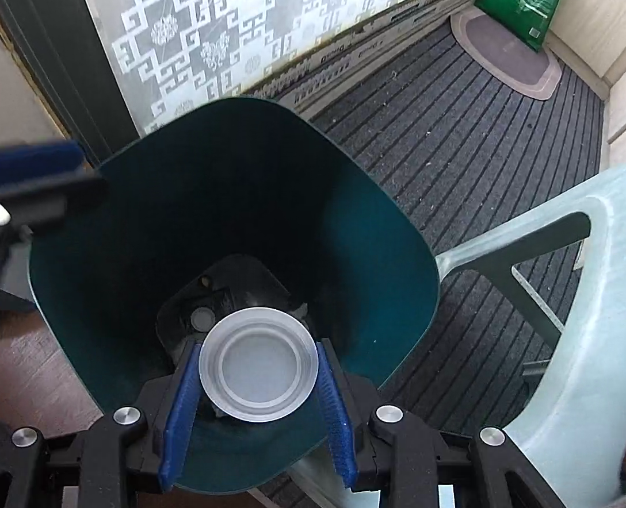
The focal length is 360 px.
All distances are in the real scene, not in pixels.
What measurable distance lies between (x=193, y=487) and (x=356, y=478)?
13.2 cm

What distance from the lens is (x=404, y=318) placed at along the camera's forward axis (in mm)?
241

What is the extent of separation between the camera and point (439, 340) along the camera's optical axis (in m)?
0.507

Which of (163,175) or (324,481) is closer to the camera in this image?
(324,481)

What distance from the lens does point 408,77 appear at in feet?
2.241

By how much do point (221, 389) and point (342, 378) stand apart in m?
0.043

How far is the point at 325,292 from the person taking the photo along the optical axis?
39.4cm

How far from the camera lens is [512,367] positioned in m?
0.511

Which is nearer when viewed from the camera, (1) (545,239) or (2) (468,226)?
(1) (545,239)

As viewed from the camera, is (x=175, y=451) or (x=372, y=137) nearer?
(x=175, y=451)

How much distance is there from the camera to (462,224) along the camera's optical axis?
0.580m

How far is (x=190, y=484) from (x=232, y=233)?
31.6cm

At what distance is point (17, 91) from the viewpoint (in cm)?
13.7

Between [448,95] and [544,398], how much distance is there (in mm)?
734

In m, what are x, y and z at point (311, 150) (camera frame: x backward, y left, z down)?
(-0.256, 0.000, -0.077)

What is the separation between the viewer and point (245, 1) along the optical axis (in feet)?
0.960

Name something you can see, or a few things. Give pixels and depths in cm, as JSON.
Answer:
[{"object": "teal plastic bin", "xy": [365, 220], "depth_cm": 26.2}, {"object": "translucent round plastic lid", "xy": [259, 365], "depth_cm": 11.8}]

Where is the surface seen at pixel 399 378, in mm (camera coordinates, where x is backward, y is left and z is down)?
(-481, -130, 178)
